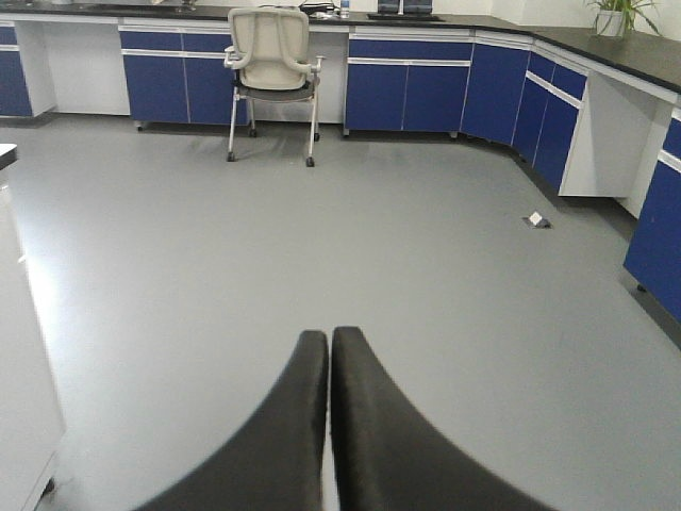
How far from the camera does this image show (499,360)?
1564mm

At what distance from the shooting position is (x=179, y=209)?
8.215 feet

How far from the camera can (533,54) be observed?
3.014 metres

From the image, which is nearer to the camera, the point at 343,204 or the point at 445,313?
the point at 445,313

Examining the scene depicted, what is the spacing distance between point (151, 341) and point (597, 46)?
2370 millimetres

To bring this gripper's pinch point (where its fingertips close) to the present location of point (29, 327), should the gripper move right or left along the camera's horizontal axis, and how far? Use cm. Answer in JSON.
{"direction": "left", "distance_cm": 59.0}

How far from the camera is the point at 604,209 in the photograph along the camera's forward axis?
8.787 ft

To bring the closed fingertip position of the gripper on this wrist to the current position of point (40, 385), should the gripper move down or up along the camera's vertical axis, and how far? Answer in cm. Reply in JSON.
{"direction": "down", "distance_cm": 28.9}

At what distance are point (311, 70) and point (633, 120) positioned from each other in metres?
1.616

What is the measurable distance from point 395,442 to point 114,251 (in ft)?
7.357

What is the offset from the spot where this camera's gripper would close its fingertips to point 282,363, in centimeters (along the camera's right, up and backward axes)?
(-13.9, -36.2, -144.6)

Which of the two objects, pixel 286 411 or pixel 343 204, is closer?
pixel 286 411

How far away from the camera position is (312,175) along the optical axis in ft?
9.733

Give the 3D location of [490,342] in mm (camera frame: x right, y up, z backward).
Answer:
(503, -344, -1647)

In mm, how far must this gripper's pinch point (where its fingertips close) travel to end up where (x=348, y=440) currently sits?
38

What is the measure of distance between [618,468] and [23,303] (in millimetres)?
1351

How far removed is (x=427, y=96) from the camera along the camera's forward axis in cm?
344.6

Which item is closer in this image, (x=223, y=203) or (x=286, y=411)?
(x=286, y=411)

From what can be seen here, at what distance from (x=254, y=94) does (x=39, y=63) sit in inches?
63.78

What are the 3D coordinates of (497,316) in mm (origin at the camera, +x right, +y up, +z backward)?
(568, -285, -1775)

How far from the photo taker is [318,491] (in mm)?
64

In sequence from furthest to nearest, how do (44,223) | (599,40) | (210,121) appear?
(210,121), (599,40), (44,223)

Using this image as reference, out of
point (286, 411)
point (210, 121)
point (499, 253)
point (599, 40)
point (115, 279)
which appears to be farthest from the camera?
point (210, 121)

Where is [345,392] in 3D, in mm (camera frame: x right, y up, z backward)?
(3, -28, -92)

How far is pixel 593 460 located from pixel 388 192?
67.85 inches

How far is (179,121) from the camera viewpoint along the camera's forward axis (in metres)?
3.505

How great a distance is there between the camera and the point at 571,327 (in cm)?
174.2
